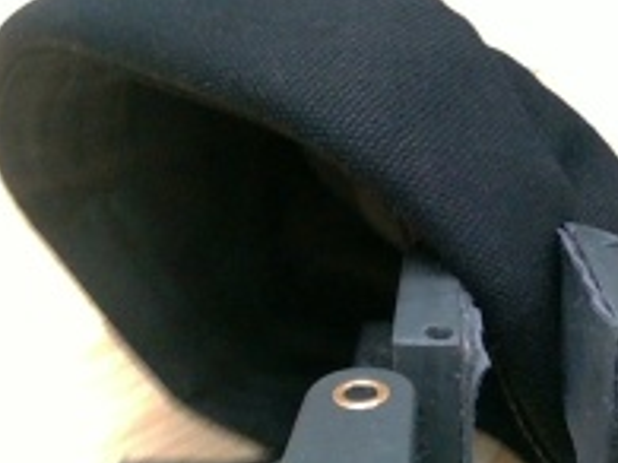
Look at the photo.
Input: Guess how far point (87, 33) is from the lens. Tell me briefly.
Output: Somewhere near 10.2 cm.
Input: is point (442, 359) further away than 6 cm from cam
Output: Yes.
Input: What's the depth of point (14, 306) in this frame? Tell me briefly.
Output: 26.0 cm.
